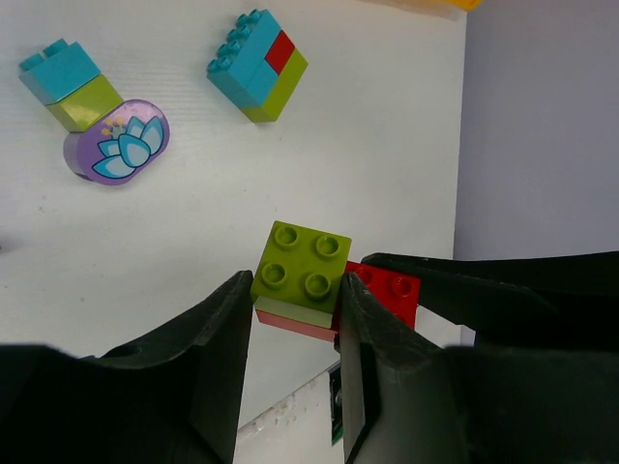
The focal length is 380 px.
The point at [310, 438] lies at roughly 48.3 centimetres from the camera.
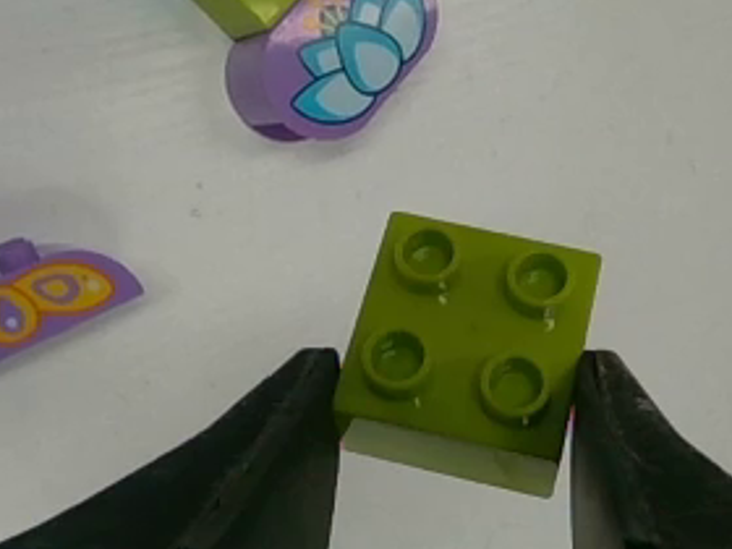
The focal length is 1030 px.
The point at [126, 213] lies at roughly 30.1 centimetres from the camera.
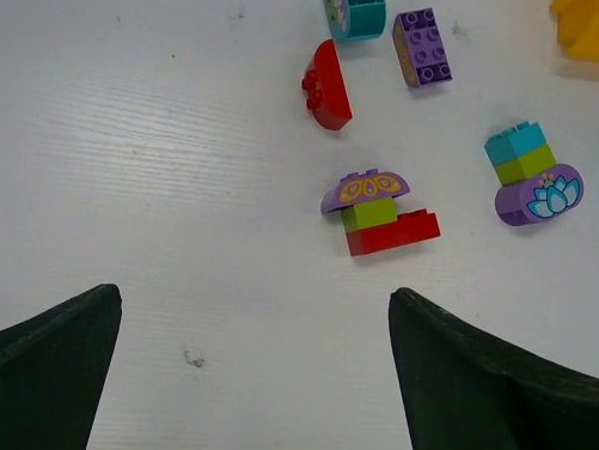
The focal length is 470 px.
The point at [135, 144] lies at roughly 34.8 centimetres from the camera.
